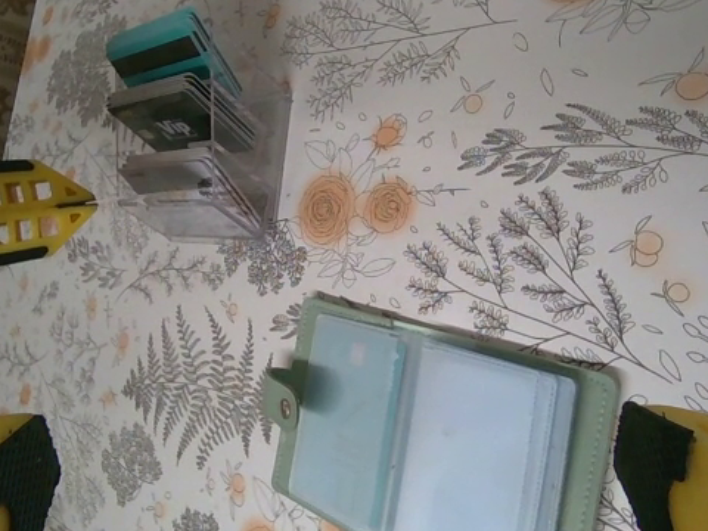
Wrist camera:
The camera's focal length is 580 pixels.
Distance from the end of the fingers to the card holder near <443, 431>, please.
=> 0.169 m.
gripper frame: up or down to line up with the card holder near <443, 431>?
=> Down.
